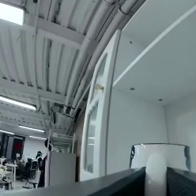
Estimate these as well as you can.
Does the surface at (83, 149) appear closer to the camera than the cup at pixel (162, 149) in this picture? No.
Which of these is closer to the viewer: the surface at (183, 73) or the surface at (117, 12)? surface at (183, 73)
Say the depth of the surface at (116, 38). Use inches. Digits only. 20
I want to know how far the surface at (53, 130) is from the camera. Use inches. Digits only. 187
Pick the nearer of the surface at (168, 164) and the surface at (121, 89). surface at (168, 164)
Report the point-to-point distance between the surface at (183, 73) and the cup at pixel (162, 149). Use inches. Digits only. 10
